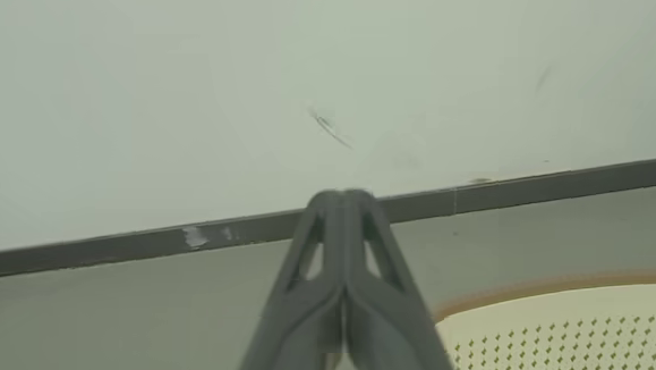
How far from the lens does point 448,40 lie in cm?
57.5

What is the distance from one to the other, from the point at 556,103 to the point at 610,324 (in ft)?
0.879

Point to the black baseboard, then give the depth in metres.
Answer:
(264, 234), 0.734 metres

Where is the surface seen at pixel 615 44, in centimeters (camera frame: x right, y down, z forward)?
(31.4, -15.2, 58.6)

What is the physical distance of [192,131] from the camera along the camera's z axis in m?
0.644

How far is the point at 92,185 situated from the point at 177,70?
8.08 inches

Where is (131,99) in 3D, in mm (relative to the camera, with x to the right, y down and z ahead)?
(-214, -93, 609)

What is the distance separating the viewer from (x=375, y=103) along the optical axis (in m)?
0.629

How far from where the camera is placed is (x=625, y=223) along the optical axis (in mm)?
685

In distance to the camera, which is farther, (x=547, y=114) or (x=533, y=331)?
(x=547, y=114)

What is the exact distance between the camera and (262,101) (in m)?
0.620

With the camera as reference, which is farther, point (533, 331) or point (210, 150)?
point (210, 150)

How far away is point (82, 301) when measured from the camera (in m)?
0.683

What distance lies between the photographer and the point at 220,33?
55.9cm

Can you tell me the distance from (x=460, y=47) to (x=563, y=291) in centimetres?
26.9

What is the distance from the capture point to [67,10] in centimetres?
53.6

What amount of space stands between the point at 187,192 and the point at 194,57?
19.7 cm
